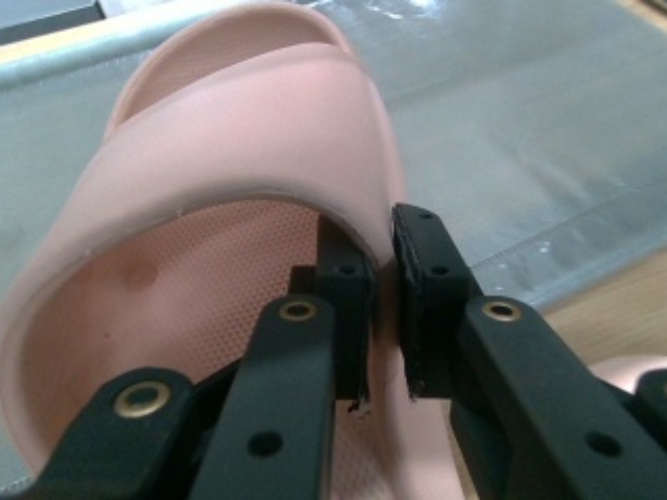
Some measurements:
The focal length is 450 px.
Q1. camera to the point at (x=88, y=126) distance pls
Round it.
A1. About 10in.

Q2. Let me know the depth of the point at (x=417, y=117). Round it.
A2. About 9in.

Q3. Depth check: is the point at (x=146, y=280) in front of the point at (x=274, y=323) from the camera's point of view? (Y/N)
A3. N.

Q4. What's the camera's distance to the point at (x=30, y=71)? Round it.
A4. About 11in.

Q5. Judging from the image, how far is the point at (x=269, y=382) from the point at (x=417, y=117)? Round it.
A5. About 8in.

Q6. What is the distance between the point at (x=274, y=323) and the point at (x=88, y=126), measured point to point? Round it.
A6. About 9in.

